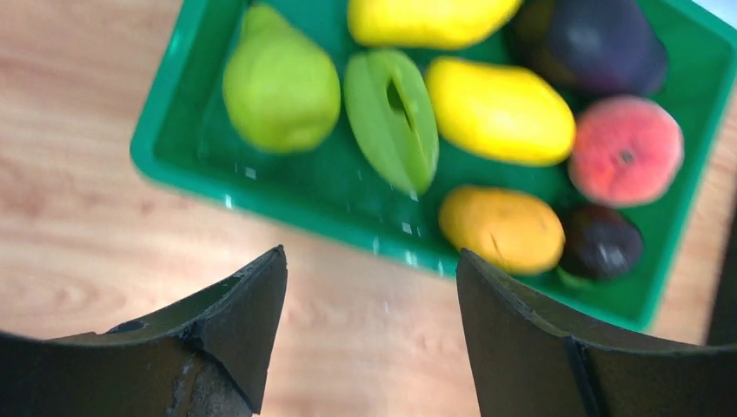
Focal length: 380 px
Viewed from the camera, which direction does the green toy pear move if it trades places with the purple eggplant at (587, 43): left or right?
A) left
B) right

B

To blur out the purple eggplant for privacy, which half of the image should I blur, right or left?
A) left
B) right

B

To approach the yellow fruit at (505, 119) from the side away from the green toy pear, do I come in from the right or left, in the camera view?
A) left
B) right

B

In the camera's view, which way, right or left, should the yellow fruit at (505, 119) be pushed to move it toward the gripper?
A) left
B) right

A

